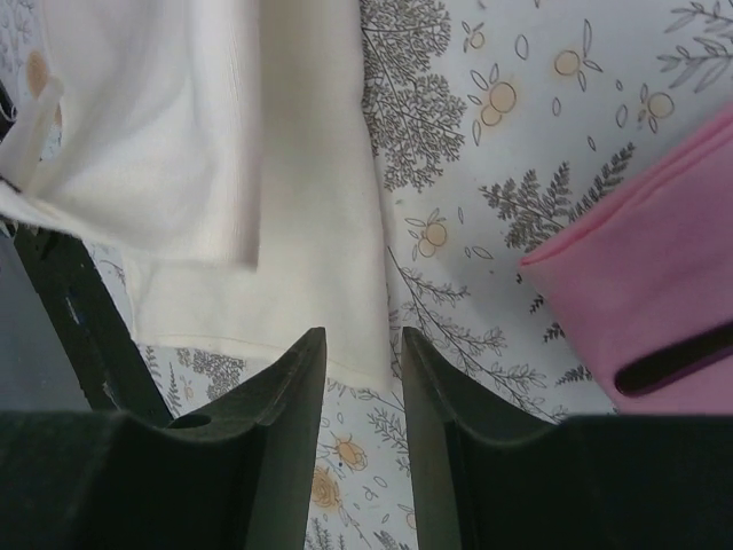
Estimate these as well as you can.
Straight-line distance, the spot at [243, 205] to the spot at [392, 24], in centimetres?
Best guess: 10 centimetres.
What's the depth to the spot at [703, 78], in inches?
Maybe 5 inches.
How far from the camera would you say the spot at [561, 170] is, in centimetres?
Somewhere near 16 centimetres.
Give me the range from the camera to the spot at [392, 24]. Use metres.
I'd estimate 0.19 metres.
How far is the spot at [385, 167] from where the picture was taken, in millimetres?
Close to 204 millimetres.
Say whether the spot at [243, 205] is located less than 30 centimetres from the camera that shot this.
yes
